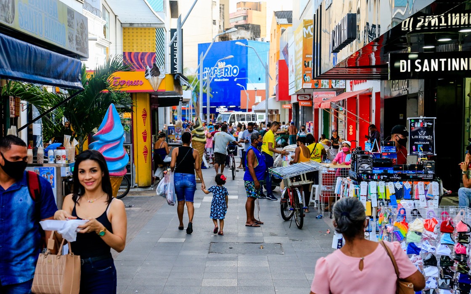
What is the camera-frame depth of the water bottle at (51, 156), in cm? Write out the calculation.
Opposite edges: (51, 149), (51, 163)
Real size across the view ≈ 20.1 cm
Apparent size = 163 − 149 = 14 px
Focal length ≈ 540 px
Depth = focal length × real size / apparent size = 540 × 20.1 / 14 = 775.3 cm
